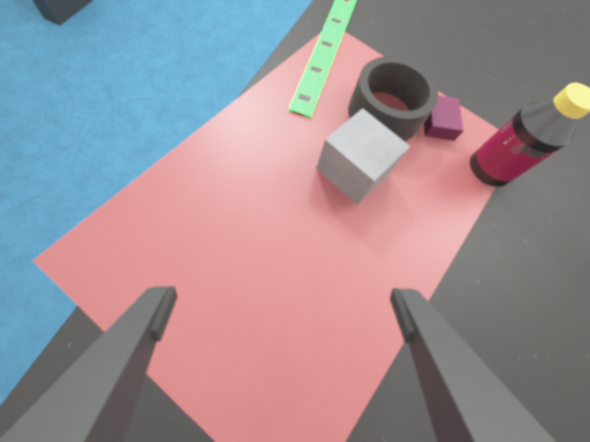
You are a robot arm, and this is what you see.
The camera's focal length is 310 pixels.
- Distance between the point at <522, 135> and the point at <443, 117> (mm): 96
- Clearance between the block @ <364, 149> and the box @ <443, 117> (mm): 80
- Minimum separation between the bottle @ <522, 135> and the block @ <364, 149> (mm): 109
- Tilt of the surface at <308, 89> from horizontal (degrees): 0
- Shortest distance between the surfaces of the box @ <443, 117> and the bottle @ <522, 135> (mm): 28
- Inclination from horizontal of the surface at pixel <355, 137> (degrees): 0
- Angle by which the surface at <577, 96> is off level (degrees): 1
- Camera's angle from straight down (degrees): 24
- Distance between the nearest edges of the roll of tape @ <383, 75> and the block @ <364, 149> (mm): 19
